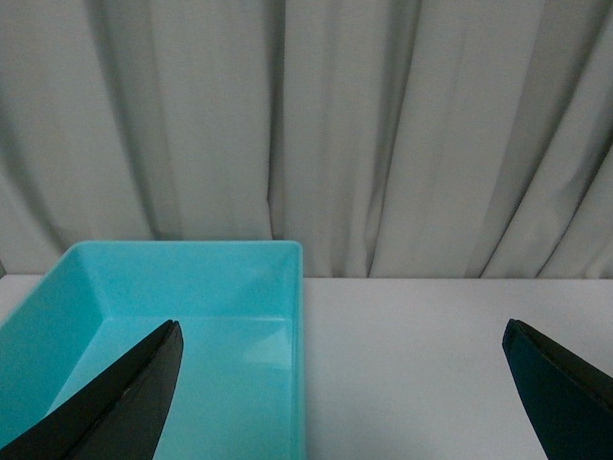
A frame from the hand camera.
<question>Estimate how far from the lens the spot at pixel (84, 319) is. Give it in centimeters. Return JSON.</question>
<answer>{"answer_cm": 42.9}</answer>
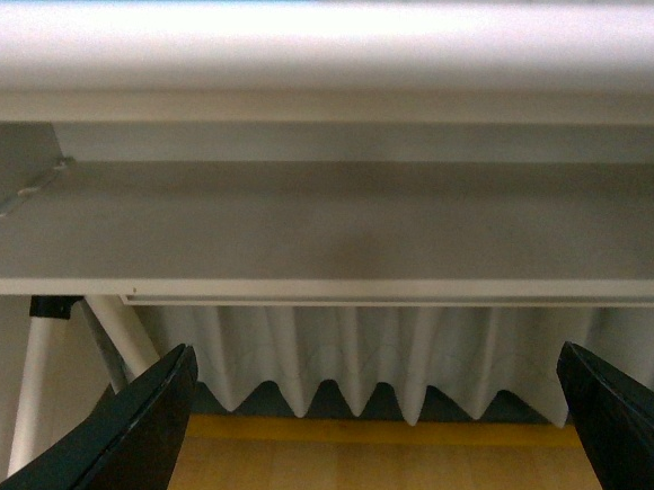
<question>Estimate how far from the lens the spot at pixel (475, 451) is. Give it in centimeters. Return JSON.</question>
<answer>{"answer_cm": 78.8}</answer>
